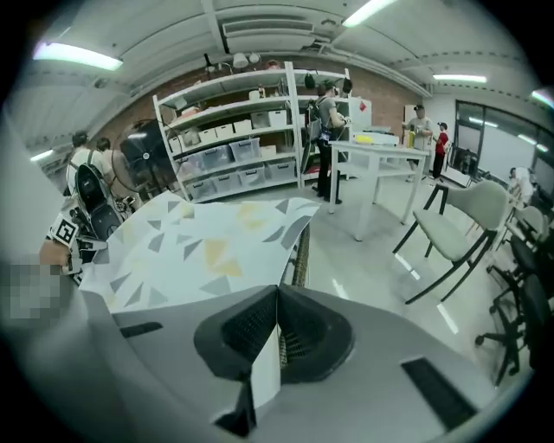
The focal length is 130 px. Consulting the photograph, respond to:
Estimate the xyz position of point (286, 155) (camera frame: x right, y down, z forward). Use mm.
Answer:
(170, -1067, 1958)

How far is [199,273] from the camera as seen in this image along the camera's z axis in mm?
233

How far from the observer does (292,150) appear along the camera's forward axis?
207.2 cm

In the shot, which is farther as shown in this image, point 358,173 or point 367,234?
point 367,234

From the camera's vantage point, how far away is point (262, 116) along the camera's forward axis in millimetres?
1596

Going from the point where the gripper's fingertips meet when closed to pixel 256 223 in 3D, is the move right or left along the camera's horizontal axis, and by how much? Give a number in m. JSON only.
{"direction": "left", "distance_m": 0.044}

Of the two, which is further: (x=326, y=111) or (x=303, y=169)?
(x=303, y=169)

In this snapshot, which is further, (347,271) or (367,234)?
(367,234)

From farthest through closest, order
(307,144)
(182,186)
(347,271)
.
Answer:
(182,186)
(307,144)
(347,271)

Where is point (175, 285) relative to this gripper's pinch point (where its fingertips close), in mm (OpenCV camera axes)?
(-199, 78, 106)

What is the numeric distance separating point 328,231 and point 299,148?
1422mm

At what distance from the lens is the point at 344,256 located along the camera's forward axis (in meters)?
0.985

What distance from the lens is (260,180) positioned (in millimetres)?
2118

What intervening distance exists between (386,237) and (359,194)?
0.974 meters

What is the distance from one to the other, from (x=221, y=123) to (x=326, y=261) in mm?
2706

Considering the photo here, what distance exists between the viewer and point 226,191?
2125 mm

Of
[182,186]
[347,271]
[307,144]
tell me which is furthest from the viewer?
[182,186]

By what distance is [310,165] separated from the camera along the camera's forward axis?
1.635 meters

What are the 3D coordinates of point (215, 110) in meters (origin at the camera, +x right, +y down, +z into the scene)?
(-0.842, -1.561, 1.403)

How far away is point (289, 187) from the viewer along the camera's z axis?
7.633ft

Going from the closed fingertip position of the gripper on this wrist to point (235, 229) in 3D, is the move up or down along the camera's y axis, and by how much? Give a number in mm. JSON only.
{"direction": "up", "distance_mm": 33}

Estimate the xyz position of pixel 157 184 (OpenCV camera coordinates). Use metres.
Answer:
(-2.394, -0.748, 2.040)

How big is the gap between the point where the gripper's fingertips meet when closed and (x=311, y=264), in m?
0.961

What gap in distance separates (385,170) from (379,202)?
0.848 meters

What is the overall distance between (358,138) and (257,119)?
1.509m

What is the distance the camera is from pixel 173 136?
150.5 cm

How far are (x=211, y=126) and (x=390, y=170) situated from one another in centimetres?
273.7
